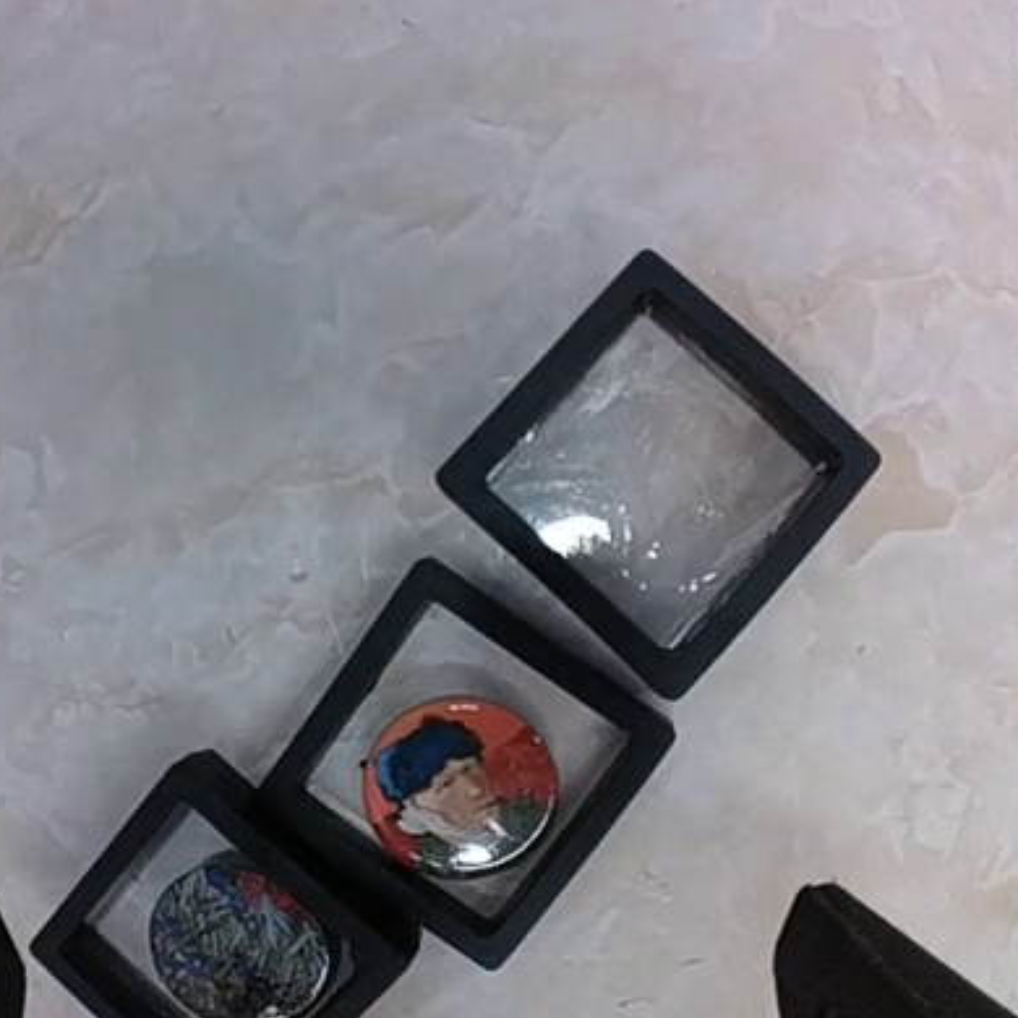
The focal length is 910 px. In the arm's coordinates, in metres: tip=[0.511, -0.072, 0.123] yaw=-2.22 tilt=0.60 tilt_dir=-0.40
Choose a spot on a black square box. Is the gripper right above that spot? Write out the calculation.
Black square box: at (661, 471)
Going straight down, the gripper lands at: (458, 792)
Gap right in the image ≈ 0.046 m
Gap up in the image ≈ 0.071 m
Image right, in the arm's axes = (cos(yaw), sin(yaw)) = (cos(-2.22), sin(-2.22)) = (-0.605, -0.797)
Image up, in the arm's axes = (-sin(yaw), cos(yaw)) = (0.797, -0.605)
Move = gap right × image right + gap up × image up = 0.046 × (-0.605, -0.797) + 0.071 × (0.797, -0.605) = (0.029, -0.080) m
New position = tip + move = (0.511, -0.072) + (0.029, -0.080) = (0.540, -0.152) m
Distance to move = √(0.029² + (-0.080)²) = 0.085 m
Lined up (within 0.02 m)? 0.085 ≥ 0.02, so no
